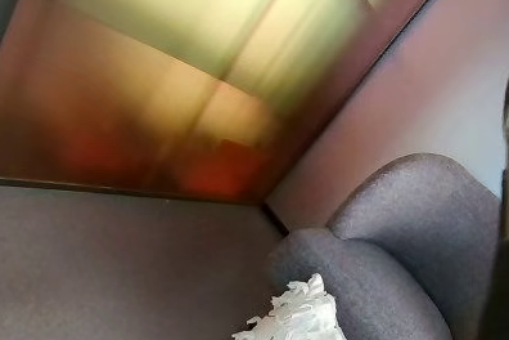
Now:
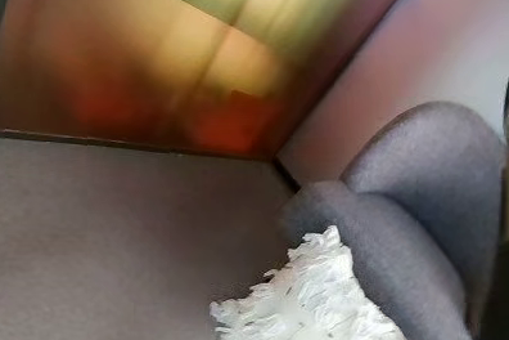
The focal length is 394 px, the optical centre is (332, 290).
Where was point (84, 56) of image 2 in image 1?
[72, 106]
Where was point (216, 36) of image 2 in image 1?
[206, 90]
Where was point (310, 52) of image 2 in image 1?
[298, 105]
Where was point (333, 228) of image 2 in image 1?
[317, 276]
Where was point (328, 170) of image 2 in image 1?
[314, 218]
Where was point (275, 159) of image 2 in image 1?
[264, 204]
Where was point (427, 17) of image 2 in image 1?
[410, 75]
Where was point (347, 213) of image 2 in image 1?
[332, 260]
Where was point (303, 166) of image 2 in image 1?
[290, 214]
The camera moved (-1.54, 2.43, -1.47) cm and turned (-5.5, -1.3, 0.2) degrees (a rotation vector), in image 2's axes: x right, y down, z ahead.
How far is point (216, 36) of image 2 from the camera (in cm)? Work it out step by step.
Match in image 1: (206, 90)
Lens distortion: small
With the camera's turn undone = (206, 90) rotated by (5.5, 1.3, -0.2) degrees = (208, 42)
Shift in x = 208 - 216 = -8 px, too small to triangulate
Estimated depth ≈ 103.3 cm
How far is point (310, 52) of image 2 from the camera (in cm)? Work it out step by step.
Match in image 1: (298, 105)
Lens distortion: small
With the camera's turn undone = (298, 105) rotated by (5.5, 1.3, -0.2) degrees = (305, 57)
Shift in x = 305 - 310 = -5 px, too small to triangulate
Estimated depth ≈ 131.8 cm
